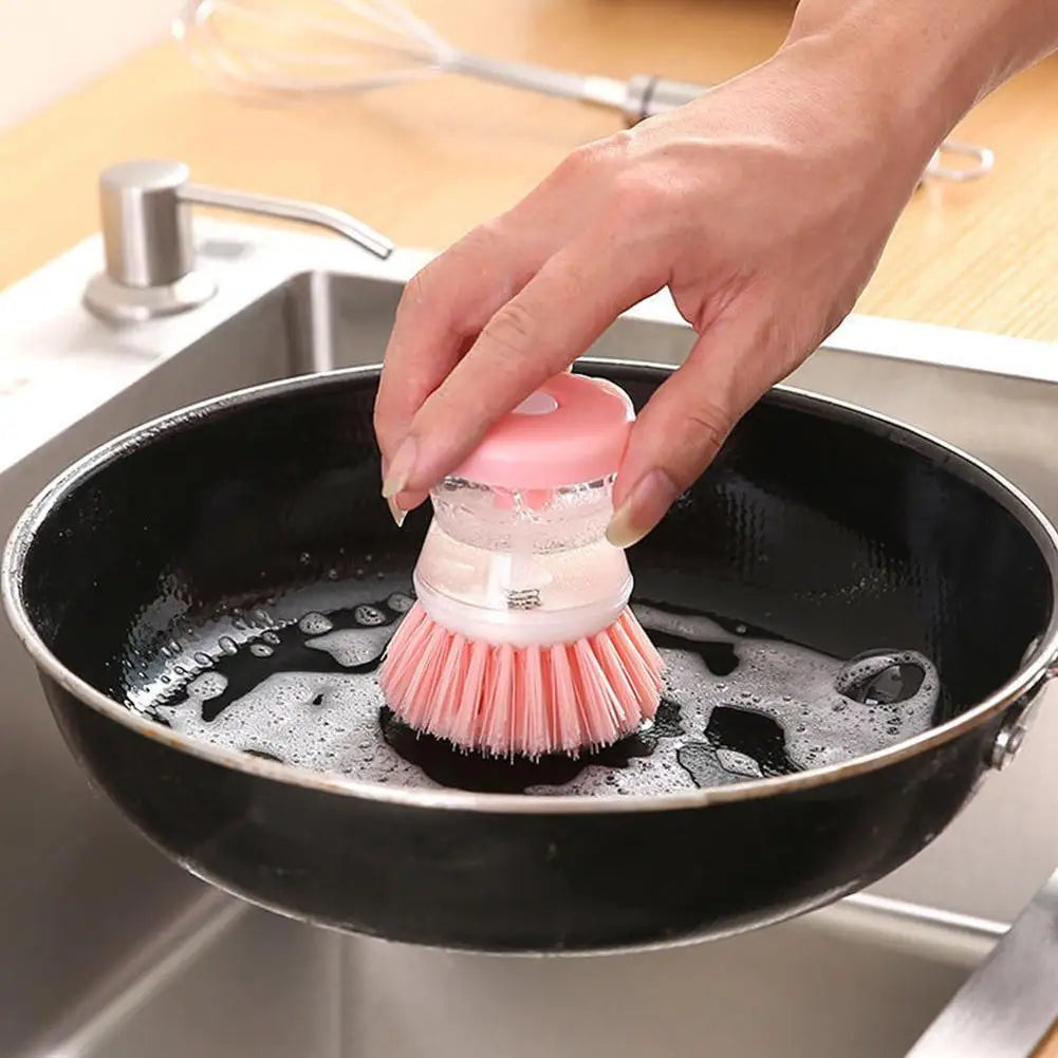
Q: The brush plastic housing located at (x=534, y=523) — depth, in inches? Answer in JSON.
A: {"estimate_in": 28.8}
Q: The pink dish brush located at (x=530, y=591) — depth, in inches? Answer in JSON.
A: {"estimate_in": 29.2}
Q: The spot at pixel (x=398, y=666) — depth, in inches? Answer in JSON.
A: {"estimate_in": 30.9}
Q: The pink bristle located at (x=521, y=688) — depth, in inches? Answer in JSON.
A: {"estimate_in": 29.8}
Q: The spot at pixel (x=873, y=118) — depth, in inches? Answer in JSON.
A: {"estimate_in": 29.5}
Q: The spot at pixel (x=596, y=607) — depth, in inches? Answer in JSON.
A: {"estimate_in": 29.6}
